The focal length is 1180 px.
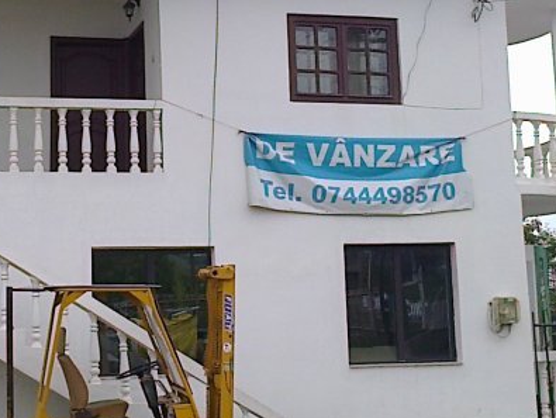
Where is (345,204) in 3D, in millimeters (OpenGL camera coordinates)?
(774, 58, -13925)

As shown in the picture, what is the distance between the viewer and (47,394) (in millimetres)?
9987

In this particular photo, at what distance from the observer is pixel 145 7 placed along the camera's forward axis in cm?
1408

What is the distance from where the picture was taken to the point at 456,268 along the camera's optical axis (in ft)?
47.4

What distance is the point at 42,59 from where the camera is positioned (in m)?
14.8

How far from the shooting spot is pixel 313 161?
1379 cm

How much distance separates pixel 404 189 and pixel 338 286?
1419mm

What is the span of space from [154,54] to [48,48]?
1.96 metres

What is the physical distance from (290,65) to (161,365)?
4917 millimetres

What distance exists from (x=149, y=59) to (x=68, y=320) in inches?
130

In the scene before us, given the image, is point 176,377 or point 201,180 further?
point 201,180

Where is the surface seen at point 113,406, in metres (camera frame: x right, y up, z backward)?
(-1.38, -1.65, -9.98)

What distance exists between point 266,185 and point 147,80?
76.6 inches

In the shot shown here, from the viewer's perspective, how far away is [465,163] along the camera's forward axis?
14624 mm

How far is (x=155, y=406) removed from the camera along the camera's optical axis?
10.3 meters

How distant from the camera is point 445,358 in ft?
47.3

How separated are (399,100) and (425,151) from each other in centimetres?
69

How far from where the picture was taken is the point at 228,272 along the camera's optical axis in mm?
10485

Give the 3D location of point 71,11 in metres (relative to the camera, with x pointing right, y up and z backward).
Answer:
(-2.67, 2.55, -14.97)

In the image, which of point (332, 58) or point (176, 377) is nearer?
point (176, 377)
